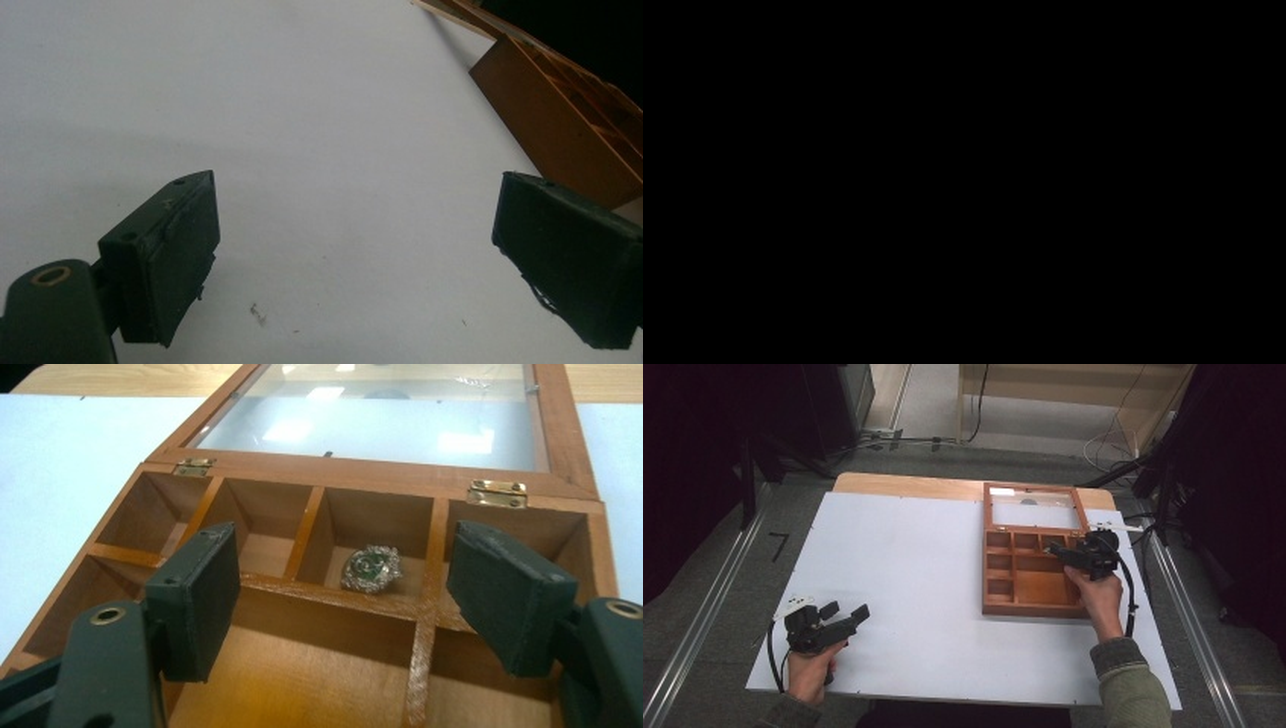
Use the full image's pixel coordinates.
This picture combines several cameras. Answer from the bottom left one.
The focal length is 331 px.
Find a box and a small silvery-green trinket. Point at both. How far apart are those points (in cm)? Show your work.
Box: pixel (303, 663), depth ≈ 18.1 cm
Small silvery-green trinket: pixel (371, 567), depth ≈ 18.8 cm
Gap across the image ≈ 6.4 cm
Depth gap = 18.8 − 18.1 = 0.7 cm
Distance = √(gap across the image² + depth gap²) = √(6.4² + 0.7²) = 6.4 cm
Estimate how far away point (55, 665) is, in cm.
6.4
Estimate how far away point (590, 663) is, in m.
0.06
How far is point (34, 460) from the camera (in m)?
0.34
